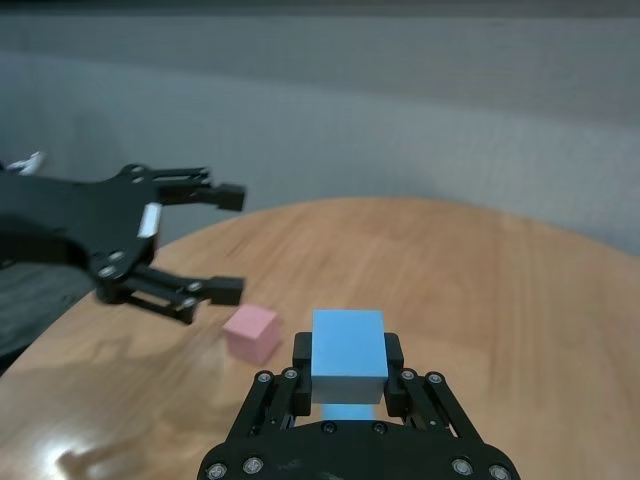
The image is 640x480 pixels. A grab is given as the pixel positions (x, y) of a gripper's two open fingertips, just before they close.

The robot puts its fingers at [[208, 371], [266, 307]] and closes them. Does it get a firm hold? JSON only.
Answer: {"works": true}

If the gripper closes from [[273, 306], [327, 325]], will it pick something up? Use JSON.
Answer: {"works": false, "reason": "misses"}

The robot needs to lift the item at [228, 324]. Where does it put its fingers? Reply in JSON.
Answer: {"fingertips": [[220, 328], [290, 356]]}

